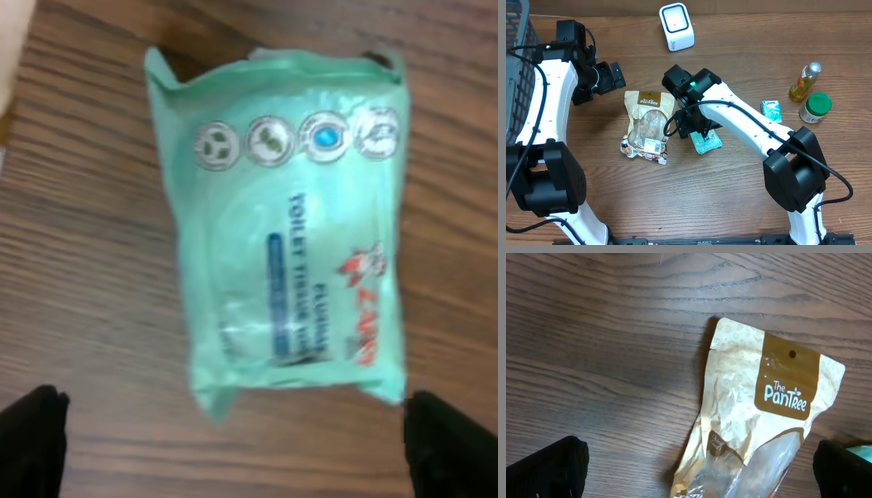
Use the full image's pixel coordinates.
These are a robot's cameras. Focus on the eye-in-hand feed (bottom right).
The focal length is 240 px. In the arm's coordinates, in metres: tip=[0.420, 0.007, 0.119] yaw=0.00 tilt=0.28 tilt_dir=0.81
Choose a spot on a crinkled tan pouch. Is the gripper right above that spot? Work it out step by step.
Crinkled tan pouch: at (742, 409)
Where the gripper would land: (669, 368)
Offset right in the image ≈ 0.055 m
Offset up in the image ≈ -0.027 m
Image right, in the arm's axes = (cos(yaw), sin(yaw)) = (cos(0.00), sin(0.00)) = (1.000, 0.000)
Image up, in the arm's axes = (-sin(yaw), cos(yaw)) = (0.000, 1.000)
Move = offset right × image right + offset up × image up = 0.055 × (1.000, 0.000) + (-0.027) × (0.000, 1.000) = (0.055, -0.027) m
Goal = tip + move = (0.420, 0.007) + (0.055, -0.027) = (0.475, -0.020) m
Length of the move = √(0.055² + (-0.027)²) = 0.061 m
Lined up (within 0.02 m)? 0.061 ≥ 0.02, so no
